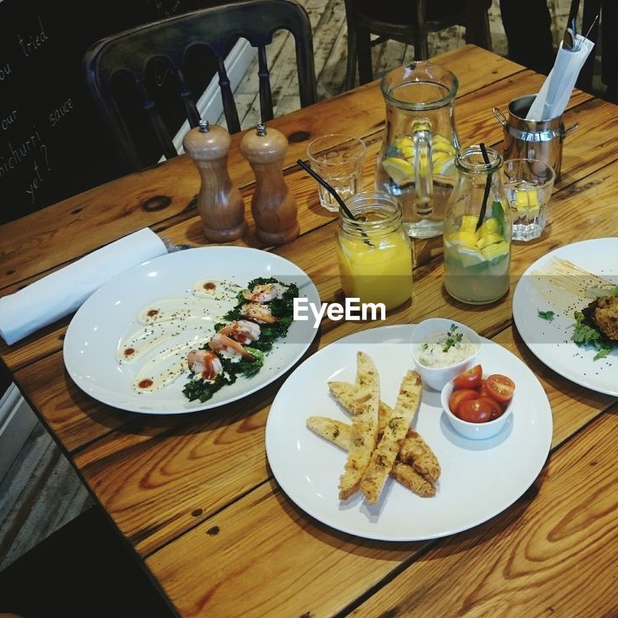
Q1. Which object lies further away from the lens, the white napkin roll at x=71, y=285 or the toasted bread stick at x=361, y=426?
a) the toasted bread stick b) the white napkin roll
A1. b) the white napkin roll

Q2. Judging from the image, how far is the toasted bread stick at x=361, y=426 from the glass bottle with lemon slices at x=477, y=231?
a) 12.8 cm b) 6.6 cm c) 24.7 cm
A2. c) 24.7 cm

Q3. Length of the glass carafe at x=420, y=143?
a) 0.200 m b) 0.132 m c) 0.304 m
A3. a) 0.200 m

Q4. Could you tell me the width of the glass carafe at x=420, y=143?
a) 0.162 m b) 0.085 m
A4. b) 0.085 m

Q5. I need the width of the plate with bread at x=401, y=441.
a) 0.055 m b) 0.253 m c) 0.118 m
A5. b) 0.253 m

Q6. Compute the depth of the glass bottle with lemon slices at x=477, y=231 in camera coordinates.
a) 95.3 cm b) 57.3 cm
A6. a) 95.3 cm

